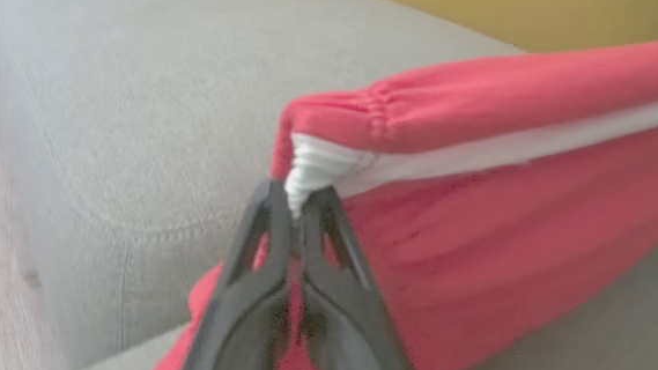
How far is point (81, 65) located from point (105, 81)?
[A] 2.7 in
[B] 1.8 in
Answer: [A] 2.7 in
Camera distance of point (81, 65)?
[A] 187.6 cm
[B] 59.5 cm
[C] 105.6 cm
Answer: [B] 59.5 cm
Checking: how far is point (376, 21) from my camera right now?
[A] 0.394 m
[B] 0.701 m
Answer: [B] 0.701 m
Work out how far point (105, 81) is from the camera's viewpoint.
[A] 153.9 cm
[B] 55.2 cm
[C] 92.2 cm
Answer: [B] 55.2 cm
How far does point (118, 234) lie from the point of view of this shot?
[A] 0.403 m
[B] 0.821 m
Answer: [A] 0.403 m
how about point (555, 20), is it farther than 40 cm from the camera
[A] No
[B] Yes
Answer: [B] Yes
